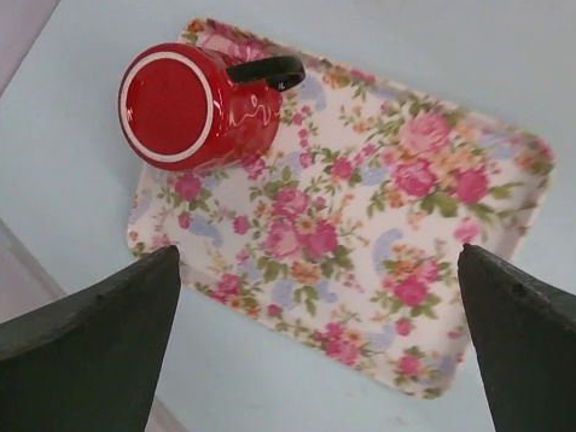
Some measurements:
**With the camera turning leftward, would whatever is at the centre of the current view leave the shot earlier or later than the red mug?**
Earlier.

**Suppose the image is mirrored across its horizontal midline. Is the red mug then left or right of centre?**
Left.

